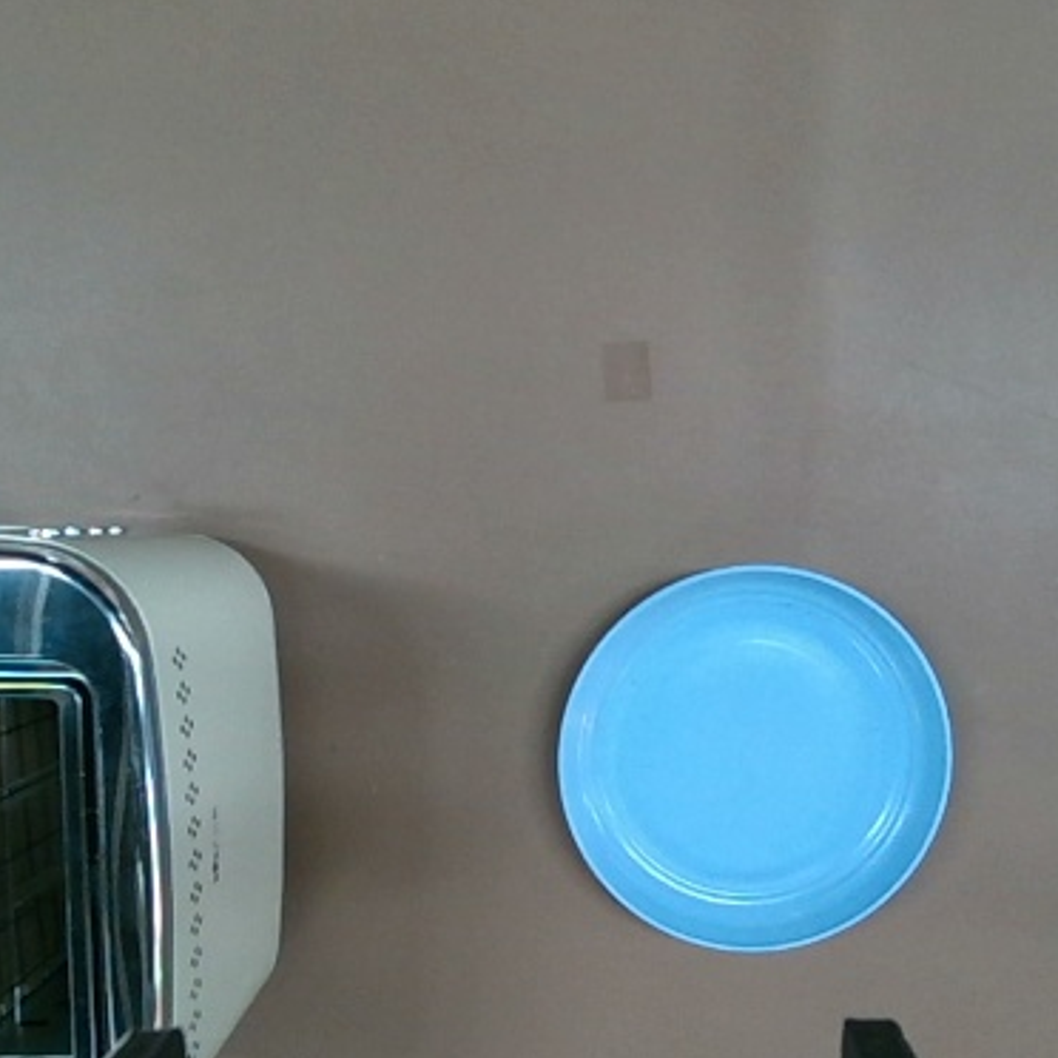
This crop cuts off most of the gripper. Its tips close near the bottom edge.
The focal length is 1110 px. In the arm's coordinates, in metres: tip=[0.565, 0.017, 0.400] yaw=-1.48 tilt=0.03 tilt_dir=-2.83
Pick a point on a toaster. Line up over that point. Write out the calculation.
Toaster: pixel (200, 763)
Where the gripper would land: (567, 658)
Offset right in the picture ≈ -0.143 m
Offset up in the picture ≈ -0.018 m
Picture right, in the arm's axes = (cos(yaw), sin(yaw)) = (cos(-1.48), sin(-1.48)) = (0.091, -0.996)
Picture up, in the arm's axes = (-sin(yaw), cos(yaw)) = (0.996, 0.091)
Move = offset right * picture right + offset up * picture up = -0.143 * (0.091, -0.996) + (-0.018) * (0.996, 0.091) = (-0.031, 0.141) m
Goal = tip + move = (0.565, 0.017) + (-0.031, 0.141) = (0.534, 0.158) m
Distance to move = sqrt((-0.031)^2 + 0.141^2) = 0.144 m
Lined up to begin with (within 0.02 m)? 0.144 >= 0.02, so no
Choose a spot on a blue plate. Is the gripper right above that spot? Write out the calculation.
Blue plate: pixel (755, 757)
Where the gripper would land: (567, 658)
Offset right in the picture ≈ 0.097 m
Offset up in the picture ≈ -0.053 m
Picture right, in the arm's axes = (cos(yaw), sin(yaw)) = (cos(-1.48), sin(-1.48)) = (0.091, -0.996)
Picture up, in the arm's axes = (-sin(yaw), cos(yaw)) = (0.996, 0.091)
Move = offset right * picture right + offset up * picture up = 0.097 * (0.091, -0.996) + (-0.053) * (0.996, 0.091) = (-0.044, -0.101) m
Goal = tip + move = (0.565, 0.017) + (-0.044, -0.101) = (0.521, -0.084) m
Distance to move = sqrt((-0.044)^2 + (-0.101)^2) = 0.110 m
Lined up (within 0.02 m)? 0.110 >= 0.02, so no
